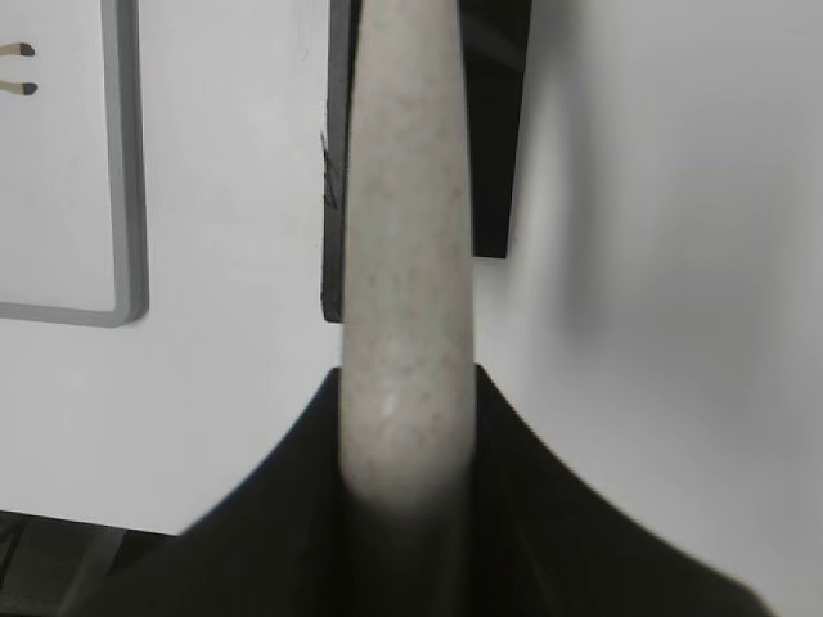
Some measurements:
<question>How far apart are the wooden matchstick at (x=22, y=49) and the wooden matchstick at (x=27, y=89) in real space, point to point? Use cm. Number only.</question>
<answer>1.6</answer>
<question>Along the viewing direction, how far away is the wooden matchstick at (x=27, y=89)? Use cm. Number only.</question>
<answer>27.3</answer>
